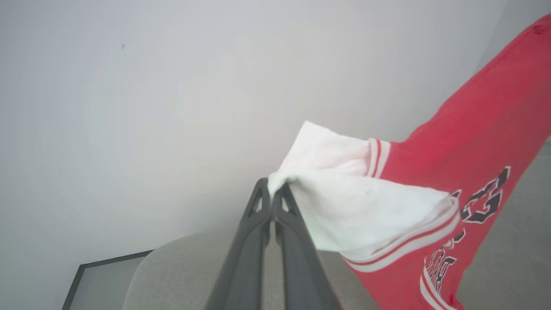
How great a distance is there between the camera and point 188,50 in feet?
1.12

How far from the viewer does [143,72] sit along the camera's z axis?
347 mm

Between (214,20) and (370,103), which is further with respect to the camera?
(370,103)

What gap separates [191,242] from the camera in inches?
16.10

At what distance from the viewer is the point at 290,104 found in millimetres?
429

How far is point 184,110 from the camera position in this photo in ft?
1.30

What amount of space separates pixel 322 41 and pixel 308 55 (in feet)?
0.11

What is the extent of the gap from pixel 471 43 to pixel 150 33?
24.53 inches

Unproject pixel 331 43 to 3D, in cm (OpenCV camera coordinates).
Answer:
(10.0, -19.1, 37.7)

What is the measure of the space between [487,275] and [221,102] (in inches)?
21.00

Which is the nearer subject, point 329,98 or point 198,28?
point 198,28

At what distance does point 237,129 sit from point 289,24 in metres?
0.22

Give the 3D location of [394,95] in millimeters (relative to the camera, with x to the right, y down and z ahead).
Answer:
(264, -118, 463)

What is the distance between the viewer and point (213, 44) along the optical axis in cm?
34.3

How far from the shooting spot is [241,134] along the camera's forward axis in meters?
0.45

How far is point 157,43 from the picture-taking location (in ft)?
1.08

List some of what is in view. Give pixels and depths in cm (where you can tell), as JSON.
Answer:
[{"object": "plain white wall", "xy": [171, 86], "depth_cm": 36.8}, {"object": "dark-framed panel", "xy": [99, 280]}]
